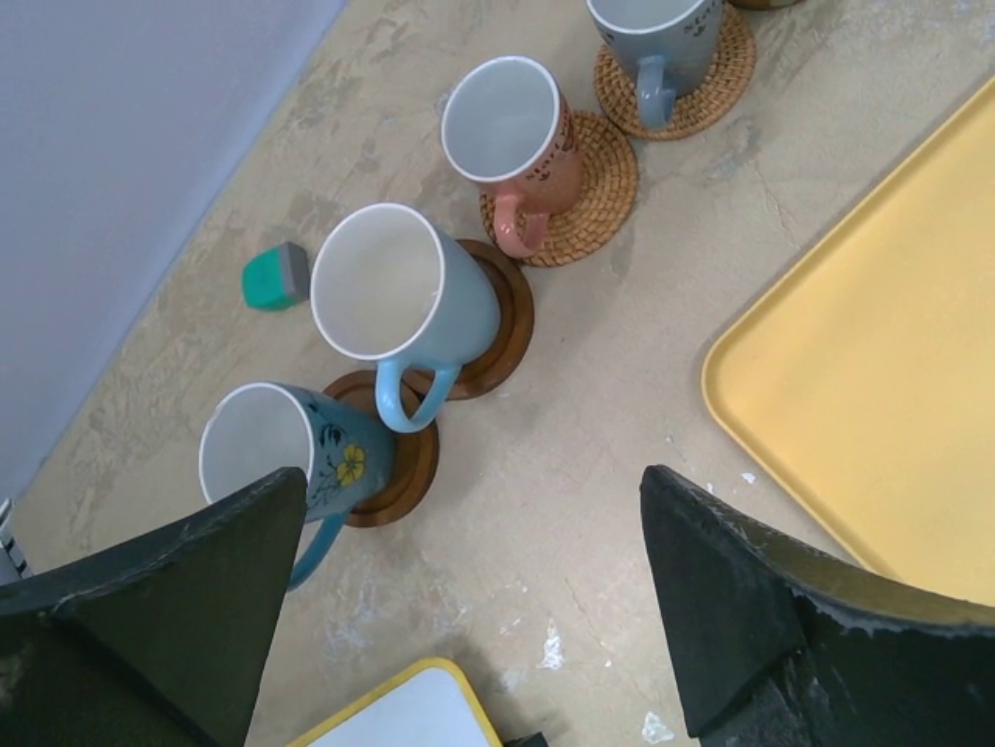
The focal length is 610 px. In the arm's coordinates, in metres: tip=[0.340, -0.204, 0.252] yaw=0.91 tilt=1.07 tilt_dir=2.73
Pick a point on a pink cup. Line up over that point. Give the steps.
Pink cup: pixel (504, 125)
Where the gripper would land: (646, 488)
Error right in the image ≈ -0.060 m
Error up in the image ≈ 0.209 m
Image right, in the arm's axes = (cos(yaw), sin(yaw)) = (cos(0.91), sin(0.91)) = (0.614, 0.790)
Image up, in the arm's axes = (-sin(yaw), cos(yaw)) = (-0.790, 0.614)
Move = error right · image right + error up · image up = -0.060 · (0.614, 0.790) + 0.209 · (-0.790, 0.614) = (-0.202, 0.081) m
New position = tip + move = (0.340, -0.204) + (-0.202, 0.081) = (0.138, -0.123) m
Length of the move = √((-0.202)² + 0.081²) = 0.218 m
Lined up to begin with (within 0.02 m)? 0.218 ≥ 0.02, so no
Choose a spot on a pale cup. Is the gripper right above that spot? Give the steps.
Pale cup: pixel (653, 30)
Where the gripper would land: (646, 488)
Error right in the image ≈ 0.033 m
Error up in the image ≈ 0.217 m
Image right, in the arm's axes = (cos(yaw), sin(yaw)) = (cos(0.91), sin(0.91)) = (0.614, 0.790)
Image up, in the arm's axes = (-sin(yaw), cos(yaw)) = (-0.790, 0.614)
Move = error right · image right + error up · image up = 0.033 · (0.614, 0.790) + 0.217 · (-0.790, 0.614) = (-0.151, 0.159) m
New position = tip + move = (0.340, -0.204) + (-0.151, 0.159) = (0.189, -0.045) m
Length of the move = √((-0.151)² + 0.159²) = 0.219 m
Lined up (within 0.02 m)? 0.219 ≥ 0.02, so no
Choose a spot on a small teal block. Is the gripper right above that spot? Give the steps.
Small teal block: pixel (275, 276)
Where the gripper would land: (646, 488)
Error right in the image ≈ -0.265 m
Error up in the image ≈ 0.159 m
Image right, in the arm's axes = (cos(yaw), sin(yaw)) = (cos(0.91), sin(0.91)) = (0.614, 0.790)
Image up, in the arm's axes = (-sin(yaw), cos(yaw)) = (-0.790, 0.614)
Move = error right · image right + error up · image up = -0.265 · (0.614, 0.790) + 0.159 · (-0.790, 0.614) = (-0.288, -0.112) m
New position = tip + move = (0.340, -0.204) + (-0.288, -0.112) = (0.052, -0.316) m
Length of the move = √((-0.288)² + (-0.112)²) = 0.309 m
Lined up (within 0.02 m)? 0.309 ≥ 0.02, so no
